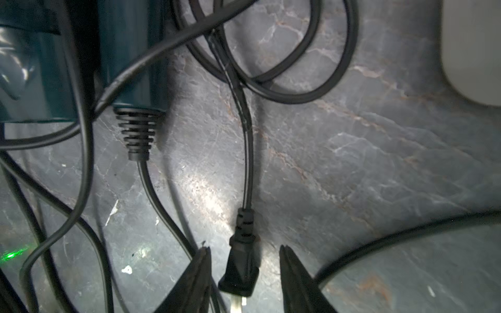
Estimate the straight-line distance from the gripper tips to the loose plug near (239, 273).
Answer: 0.9 cm.
